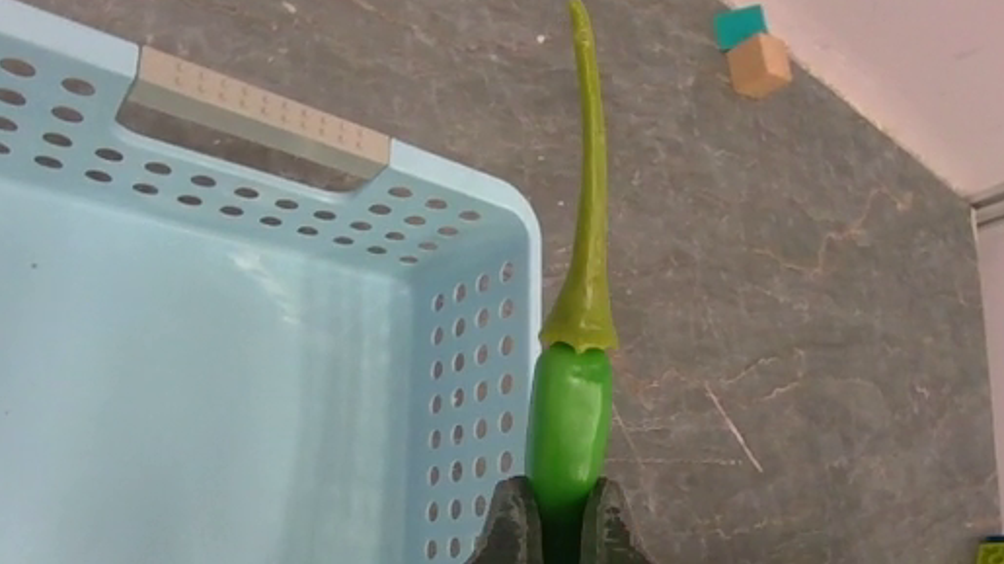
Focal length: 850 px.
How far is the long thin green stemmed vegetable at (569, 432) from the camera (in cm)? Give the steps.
Real size ≈ 1.2 cm
Edge pixels: (531, 430), (607, 435)
Apparent size = √((607 - 531)² + (435 - 430)²) = 76 px
Distance from the camera = focal length · real size / apparent size = 850 · 1.2 / 76 = 13.4 cm
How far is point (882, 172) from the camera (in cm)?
71.6
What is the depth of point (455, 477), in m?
0.33
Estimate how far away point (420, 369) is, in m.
0.36
